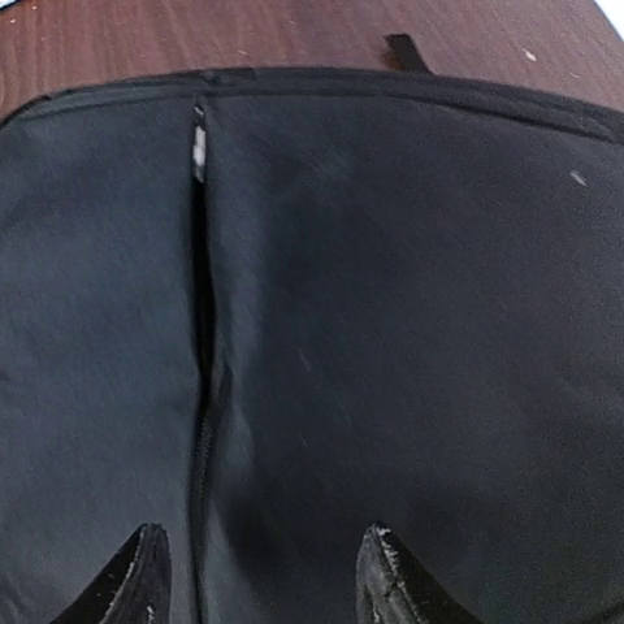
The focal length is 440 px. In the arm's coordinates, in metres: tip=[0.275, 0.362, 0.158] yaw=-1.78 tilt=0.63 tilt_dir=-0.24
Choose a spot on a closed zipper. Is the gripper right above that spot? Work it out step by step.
Closed zipper: at (200, 391)
Where the gripper would land: (260, 505)
Gap right in the picture ≈ -0.019 m
Gap up in the picture ≈ 0.038 m
Picture right, in the arm's axes = (cos(yaw), sin(yaw)) = (cos(-1.78), sin(-1.78)) = (-0.208, -0.978)
Picture up, in the arm's axes = (-sin(yaw), cos(yaw)) = (0.978, -0.208)
Move = gap right * picture right + gap up * picture up = -0.019 * (-0.208, -0.978) + 0.038 * (0.978, -0.208) = (0.041, 0.011) m
New position = tip + move = (0.275, 0.362) + (0.041, 0.011) = (0.316, 0.373) m
Distance to move = sqrt(0.041^2 + 0.011^2) = 0.042 m
Lined up (within 0.02 m)? 0.042 >= 0.02, so no
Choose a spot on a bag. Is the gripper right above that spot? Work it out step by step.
Bag: at (419, 326)
Where the gripper would land: (260, 505)
Gap right in the picture ≈ 0.054 m
Gap up in the picture ≈ 0.058 m
Picture right, in the arm's axes = (cos(yaw), sin(yaw)) = (cos(-1.78), sin(-1.78)) = (-0.208, -0.978)
Picture up, in the arm's axes = (-sin(yaw), cos(yaw)) = (0.978, -0.208)
Move = gap right * picture right + gap up * picture up = 0.054 * (-0.208, -0.978) + 0.058 * (0.978, -0.208) = (0.045, -0.065) m
New position = tip + move = (0.275, 0.362) + (0.045, -0.065) = (0.320, 0.297) m
Distance to move = sqrt(0.045^2 + (-0.065)^2) = 0.079 m
Lined up (within 0.02 m)? 0.079 >= 0.02, so no
